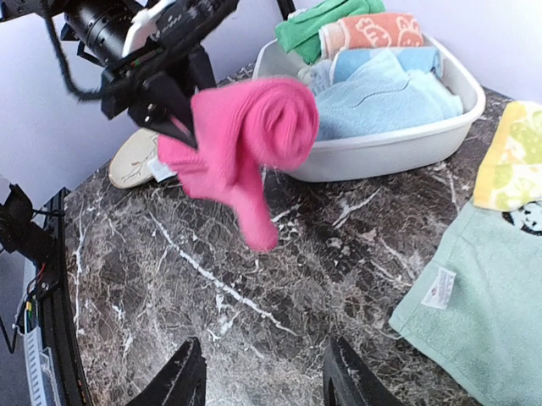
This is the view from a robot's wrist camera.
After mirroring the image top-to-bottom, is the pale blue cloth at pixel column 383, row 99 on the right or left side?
right
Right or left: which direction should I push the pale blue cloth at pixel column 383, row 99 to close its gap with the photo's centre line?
left
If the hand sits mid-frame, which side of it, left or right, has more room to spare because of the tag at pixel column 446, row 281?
left
